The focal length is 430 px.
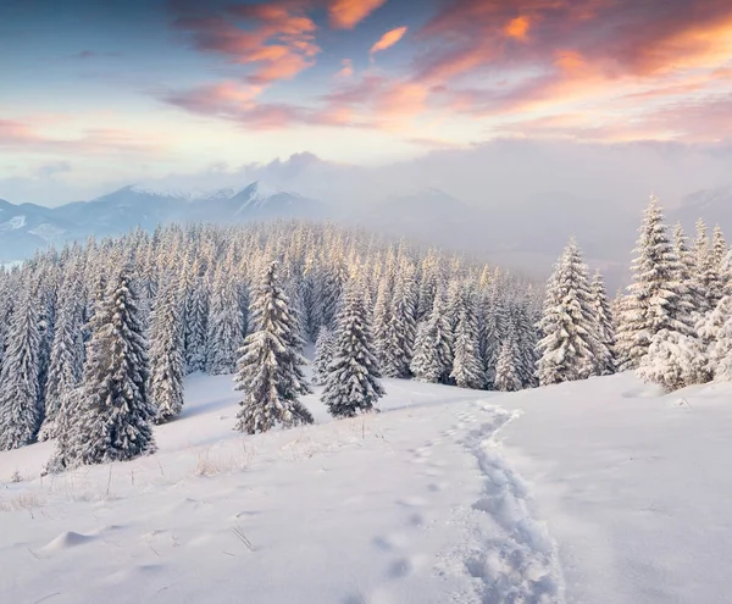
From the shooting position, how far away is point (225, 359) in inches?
2635

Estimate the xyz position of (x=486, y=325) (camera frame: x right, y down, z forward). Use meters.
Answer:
(17.68, 3.41, 62.59)

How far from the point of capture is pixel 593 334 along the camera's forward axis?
3425cm

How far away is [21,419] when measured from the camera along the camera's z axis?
4803cm

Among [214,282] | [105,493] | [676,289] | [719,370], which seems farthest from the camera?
[214,282]

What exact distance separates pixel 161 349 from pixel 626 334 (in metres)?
45.0

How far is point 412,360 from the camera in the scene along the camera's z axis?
53.8 metres

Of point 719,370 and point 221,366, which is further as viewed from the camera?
point 221,366

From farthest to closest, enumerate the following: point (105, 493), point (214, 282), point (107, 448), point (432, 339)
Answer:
point (214, 282), point (432, 339), point (107, 448), point (105, 493)

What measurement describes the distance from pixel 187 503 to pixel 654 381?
16.7 meters

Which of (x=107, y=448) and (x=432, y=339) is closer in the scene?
(x=107, y=448)

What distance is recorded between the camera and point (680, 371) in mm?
14906

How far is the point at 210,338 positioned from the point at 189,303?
370 inches

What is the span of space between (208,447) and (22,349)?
49720 mm

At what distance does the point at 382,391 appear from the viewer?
26.4 m

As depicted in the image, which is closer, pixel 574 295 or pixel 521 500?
pixel 521 500

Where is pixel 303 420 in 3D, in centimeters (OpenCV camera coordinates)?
(-373, 702, 2522)

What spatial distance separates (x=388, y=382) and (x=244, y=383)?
2392 cm

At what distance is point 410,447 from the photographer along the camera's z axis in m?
8.79

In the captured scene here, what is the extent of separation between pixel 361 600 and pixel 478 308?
67.0 metres

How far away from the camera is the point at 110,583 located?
3.34 metres

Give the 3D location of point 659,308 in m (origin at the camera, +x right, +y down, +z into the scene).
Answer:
(17.61, 0.37, 25.53)

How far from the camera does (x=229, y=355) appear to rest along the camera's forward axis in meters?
67.1
